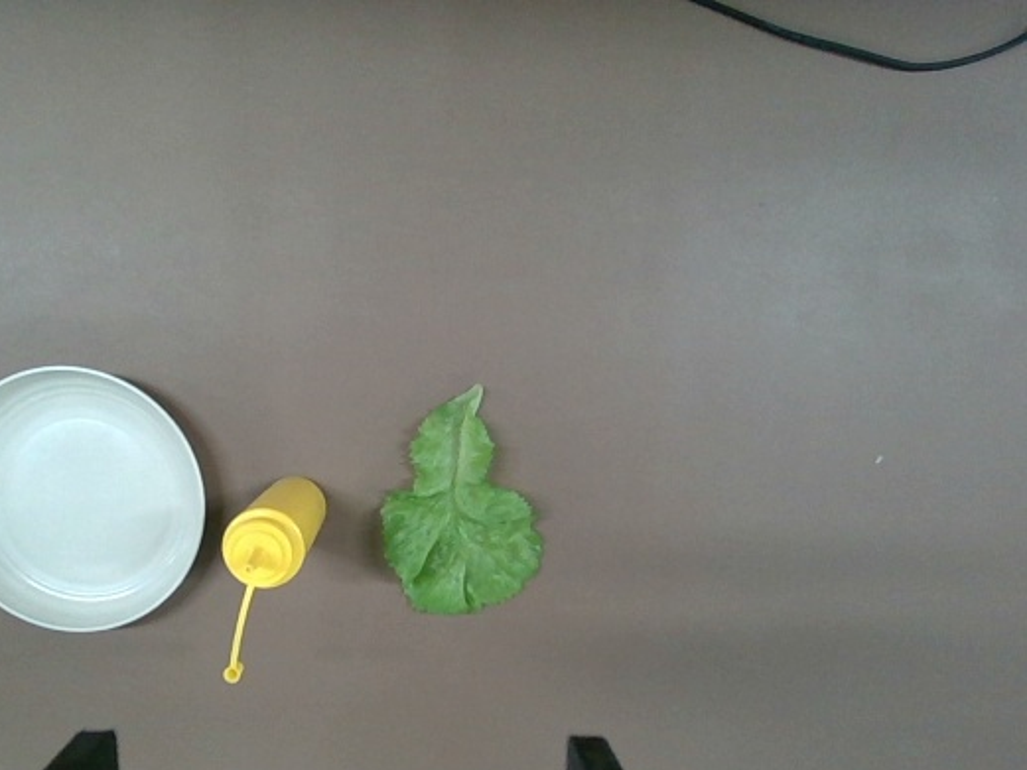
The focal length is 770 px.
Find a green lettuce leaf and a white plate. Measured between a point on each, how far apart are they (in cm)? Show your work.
Green lettuce leaf: pixel (464, 546), depth ≈ 56.6 cm
White plate: pixel (69, 483), depth ≈ 57.6 cm
Difference in the image plane ≈ 30.1 cm
Depth difference = 57.6 - 56.6 = 1.0 cm
Straight-line distance = sqrt(difference in the image plane^2 + depth difference^2) = sqrt(30.1^2 + 1.0^2) = 30.1 cm
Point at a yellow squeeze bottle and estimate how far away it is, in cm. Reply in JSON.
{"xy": [267, 542], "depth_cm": 42.7}
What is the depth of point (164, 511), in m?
0.578
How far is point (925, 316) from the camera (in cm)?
54.8
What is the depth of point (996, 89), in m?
0.524
